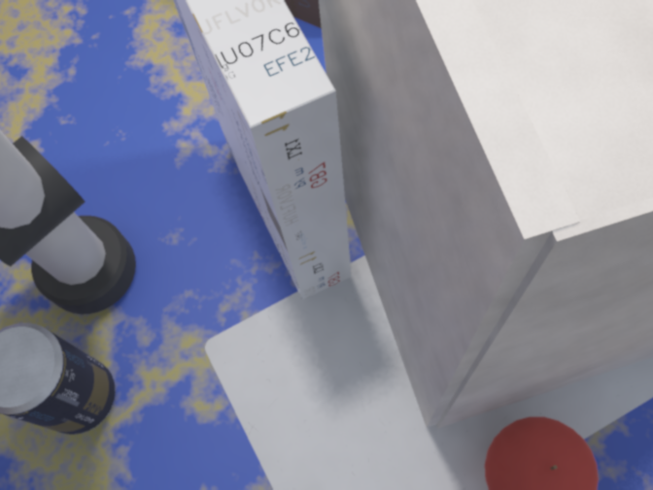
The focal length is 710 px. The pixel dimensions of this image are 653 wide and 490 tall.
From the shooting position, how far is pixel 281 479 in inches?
23.10

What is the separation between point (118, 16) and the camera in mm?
777

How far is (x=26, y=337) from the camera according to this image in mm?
518

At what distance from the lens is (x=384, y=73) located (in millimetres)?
332

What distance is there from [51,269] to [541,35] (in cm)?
47.1

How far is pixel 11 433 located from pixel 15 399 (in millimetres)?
136

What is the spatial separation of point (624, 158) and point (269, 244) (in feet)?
1.545

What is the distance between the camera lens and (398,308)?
53.6cm

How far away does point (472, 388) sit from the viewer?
1.442ft

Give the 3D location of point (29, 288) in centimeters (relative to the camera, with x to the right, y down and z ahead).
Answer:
(-27.5, 4.0, 66.4)

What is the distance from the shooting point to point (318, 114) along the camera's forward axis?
1.267 feet

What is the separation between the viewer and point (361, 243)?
650mm

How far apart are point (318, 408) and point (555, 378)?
198 mm

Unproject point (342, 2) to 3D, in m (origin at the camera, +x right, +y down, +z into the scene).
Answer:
(0.009, -0.130, 0.381)

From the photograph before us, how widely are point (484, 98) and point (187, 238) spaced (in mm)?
482

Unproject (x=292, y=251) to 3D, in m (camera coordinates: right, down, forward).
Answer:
(-0.025, 0.005, 0.535)

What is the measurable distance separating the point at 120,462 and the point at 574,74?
0.507m

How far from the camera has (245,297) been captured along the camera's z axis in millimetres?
648
